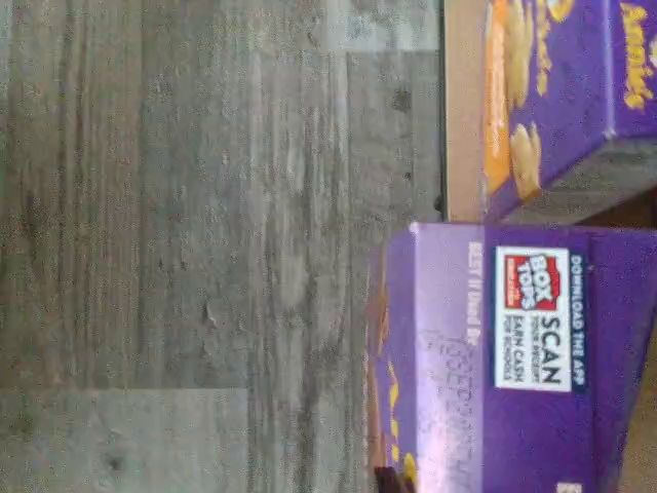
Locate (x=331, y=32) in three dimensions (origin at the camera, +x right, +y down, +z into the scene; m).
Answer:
(-0.005, -0.170, 0.471)

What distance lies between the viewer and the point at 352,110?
1.524ft

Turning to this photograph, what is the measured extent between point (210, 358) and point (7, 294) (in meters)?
0.159

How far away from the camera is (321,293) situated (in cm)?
45.2

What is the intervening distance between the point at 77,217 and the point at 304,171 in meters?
0.172

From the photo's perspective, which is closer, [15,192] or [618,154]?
[618,154]

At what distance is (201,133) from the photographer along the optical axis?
467 mm

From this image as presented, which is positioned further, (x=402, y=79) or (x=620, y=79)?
(x=402, y=79)

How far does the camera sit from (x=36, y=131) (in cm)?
47.1

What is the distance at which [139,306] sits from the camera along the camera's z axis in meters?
0.456

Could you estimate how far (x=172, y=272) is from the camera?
0.457 meters

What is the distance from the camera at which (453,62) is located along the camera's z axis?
395 millimetres

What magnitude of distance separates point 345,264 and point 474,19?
7.31 inches

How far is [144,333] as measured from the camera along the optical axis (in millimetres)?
454

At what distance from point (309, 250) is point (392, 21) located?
0.604 feet

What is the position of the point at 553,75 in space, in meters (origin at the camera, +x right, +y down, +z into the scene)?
(0.080, -0.068, 0.231)

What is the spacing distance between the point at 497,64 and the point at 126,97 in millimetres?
284

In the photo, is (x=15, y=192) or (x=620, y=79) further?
(x=15, y=192)

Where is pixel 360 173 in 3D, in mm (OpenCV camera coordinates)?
(17, -63, 460)

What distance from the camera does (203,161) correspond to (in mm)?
464

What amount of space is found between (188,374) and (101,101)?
0.708 feet
